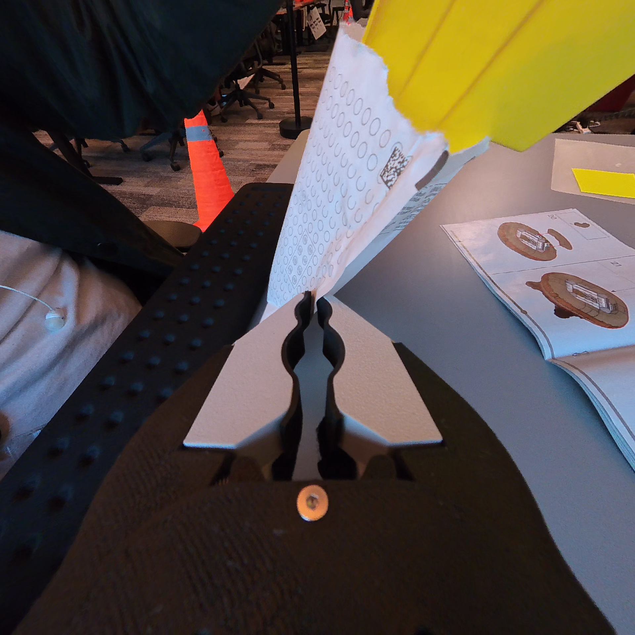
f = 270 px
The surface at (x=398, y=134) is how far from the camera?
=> 87 millimeters
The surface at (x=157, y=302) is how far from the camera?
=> 242 millimeters
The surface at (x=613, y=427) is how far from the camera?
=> 172 millimeters
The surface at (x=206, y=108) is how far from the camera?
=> 2861 millimeters
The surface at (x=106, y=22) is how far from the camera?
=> 226 millimeters
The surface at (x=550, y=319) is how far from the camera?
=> 228 millimeters
